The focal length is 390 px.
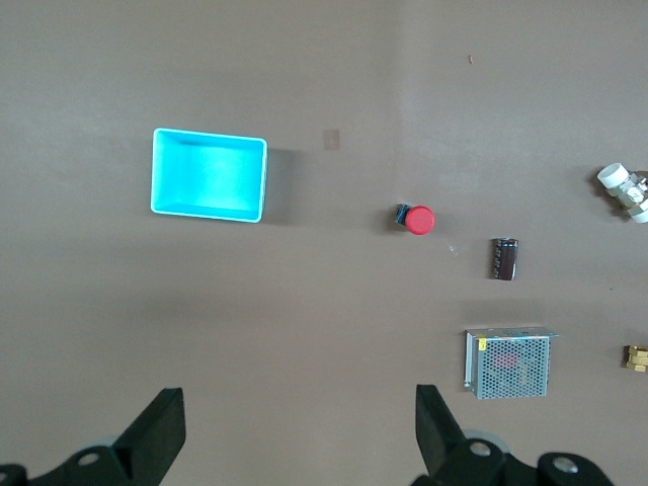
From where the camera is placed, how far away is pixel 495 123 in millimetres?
574

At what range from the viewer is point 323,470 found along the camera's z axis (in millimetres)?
648

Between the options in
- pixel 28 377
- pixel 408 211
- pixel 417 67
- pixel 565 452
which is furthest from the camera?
pixel 565 452

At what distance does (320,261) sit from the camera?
59.7cm

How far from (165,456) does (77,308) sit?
0.566m

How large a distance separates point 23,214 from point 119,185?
14.9 cm

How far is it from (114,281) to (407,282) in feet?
1.462

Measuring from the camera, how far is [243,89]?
0.557 metres

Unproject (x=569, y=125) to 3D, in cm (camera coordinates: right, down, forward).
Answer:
(36.0, -18.2, 57.8)

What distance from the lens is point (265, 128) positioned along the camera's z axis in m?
0.566

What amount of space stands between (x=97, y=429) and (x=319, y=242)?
46.9 centimetres

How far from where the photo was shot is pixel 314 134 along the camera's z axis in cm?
56.9

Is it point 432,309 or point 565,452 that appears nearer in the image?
point 432,309

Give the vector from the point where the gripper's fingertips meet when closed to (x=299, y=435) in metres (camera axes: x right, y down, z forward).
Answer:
(-0.035, 0.245, 0.473)

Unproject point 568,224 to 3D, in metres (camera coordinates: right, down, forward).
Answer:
(0.372, -0.036, 0.600)

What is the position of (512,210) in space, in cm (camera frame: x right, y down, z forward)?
(28.3, -5.7, 59.5)

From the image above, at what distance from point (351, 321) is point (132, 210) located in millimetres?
370

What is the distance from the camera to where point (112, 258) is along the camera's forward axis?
58.6 centimetres

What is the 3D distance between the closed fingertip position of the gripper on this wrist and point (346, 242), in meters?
0.437

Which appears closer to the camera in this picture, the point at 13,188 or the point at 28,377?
the point at 13,188

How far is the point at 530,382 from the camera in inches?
23.78

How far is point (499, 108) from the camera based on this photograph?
0.571m

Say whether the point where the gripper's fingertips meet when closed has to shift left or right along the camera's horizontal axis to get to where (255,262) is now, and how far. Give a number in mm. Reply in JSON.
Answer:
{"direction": "left", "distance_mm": 98}

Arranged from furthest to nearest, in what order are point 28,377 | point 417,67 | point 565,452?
1. point 565,452
2. point 28,377
3. point 417,67

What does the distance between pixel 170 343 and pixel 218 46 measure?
44.6 cm

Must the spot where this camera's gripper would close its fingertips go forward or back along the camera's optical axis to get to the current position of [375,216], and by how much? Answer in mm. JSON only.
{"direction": "forward", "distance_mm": 425}

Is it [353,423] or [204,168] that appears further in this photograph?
[353,423]
